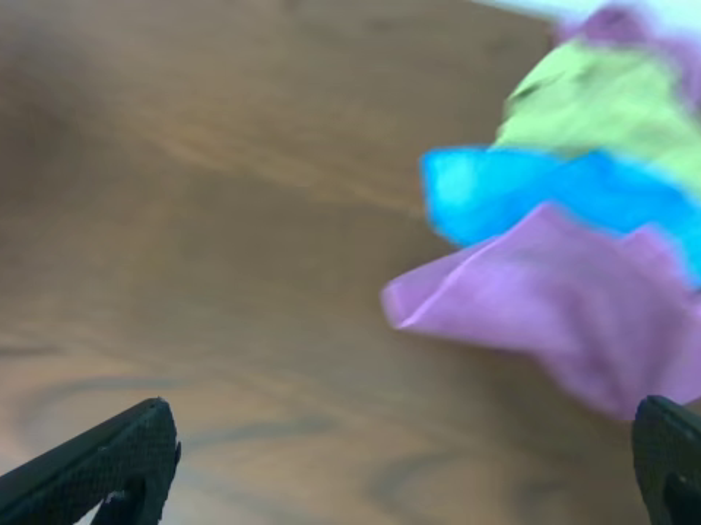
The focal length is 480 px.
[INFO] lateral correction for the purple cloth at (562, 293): Right.
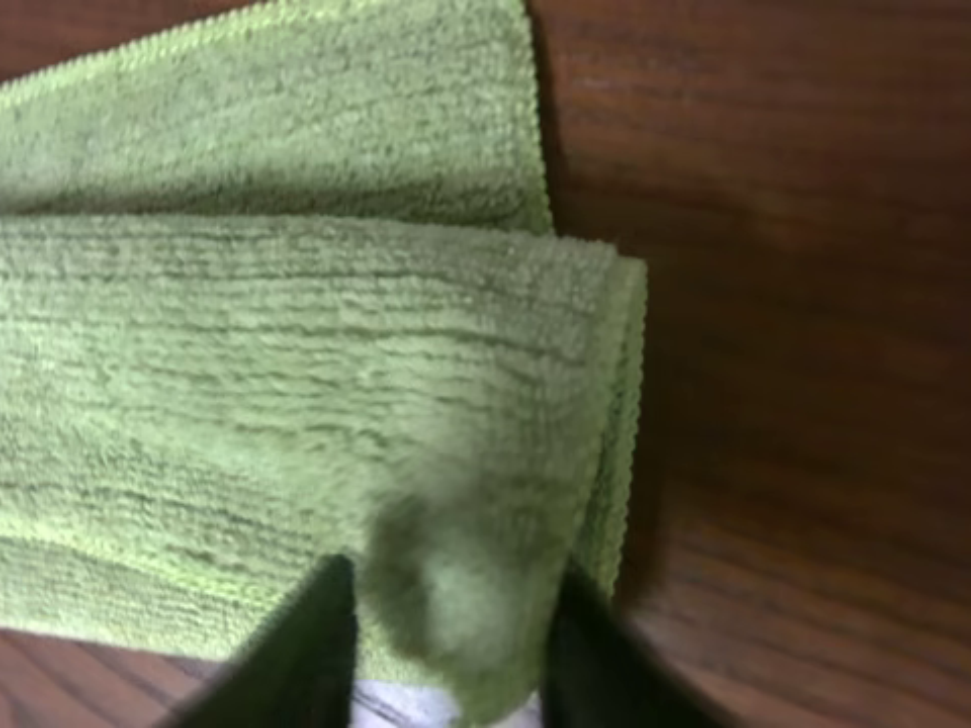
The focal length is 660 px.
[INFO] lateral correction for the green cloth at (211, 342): Left.
